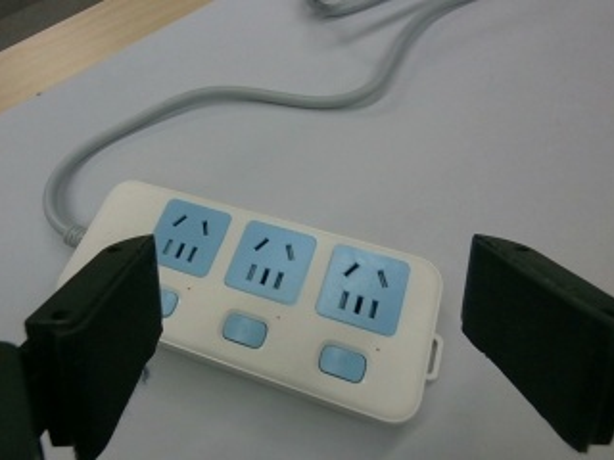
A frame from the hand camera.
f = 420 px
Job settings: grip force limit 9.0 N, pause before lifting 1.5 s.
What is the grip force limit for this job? 9.0 N
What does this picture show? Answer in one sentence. A white power strip with blue sockets and switches and a grey cable lies between the two black fingers of a gripper.
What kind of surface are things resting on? A plain, pale grey or white surface, probably a tabletop.
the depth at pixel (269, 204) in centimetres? 23.6
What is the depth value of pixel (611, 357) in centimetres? 6.8
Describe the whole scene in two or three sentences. A white power strip lies on a pale surface, with three blue socket panels and a blue switch below each one. A grey cable runs from its left end and curves away toward the top of the view. Black gripper fingers are visible at the left and right edges, and a wood-coloured strip and a dark area show in the top left corner.
